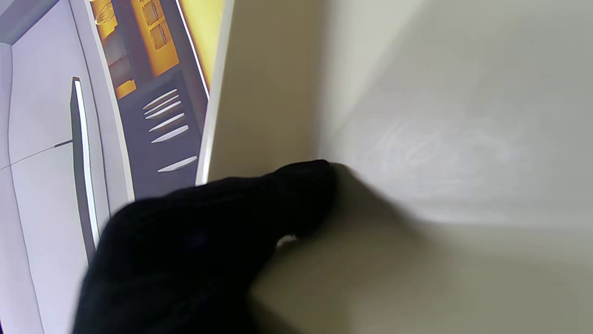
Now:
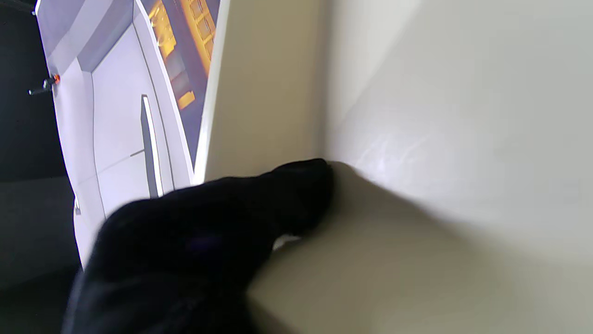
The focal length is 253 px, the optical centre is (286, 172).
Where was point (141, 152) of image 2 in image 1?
[69, 142]
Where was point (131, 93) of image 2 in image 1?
[61, 75]
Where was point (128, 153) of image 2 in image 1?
[52, 143]
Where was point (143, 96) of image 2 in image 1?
[75, 80]
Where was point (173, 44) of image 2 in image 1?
[114, 25]
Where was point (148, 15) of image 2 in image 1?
out of view
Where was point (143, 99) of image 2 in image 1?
[75, 83]
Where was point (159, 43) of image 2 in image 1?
[97, 22]
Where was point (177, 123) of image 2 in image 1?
[114, 112]
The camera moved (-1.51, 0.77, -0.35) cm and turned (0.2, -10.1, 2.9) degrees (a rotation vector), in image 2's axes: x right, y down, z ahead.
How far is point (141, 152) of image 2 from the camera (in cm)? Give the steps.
Same point in image 1: (69, 142)
Lens distortion: small
With the camera's turn undone = (69, 142) rotated by (-0.2, 10.1, -2.9) degrees = (136, 155)
Parallax in x = 136 - 141 = -5 px, too small to triangulate
Depth: about 61.9 cm
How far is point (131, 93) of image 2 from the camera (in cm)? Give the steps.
Same point in image 1: (61, 75)
Lens distortion: small
With the camera's turn undone = (61, 75) rotated by (-0.2, 10.1, -2.9) degrees = (127, 97)
Parallax in x = 127 - 131 = -4 px, too small to triangulate
Depth: about 63.9 cm
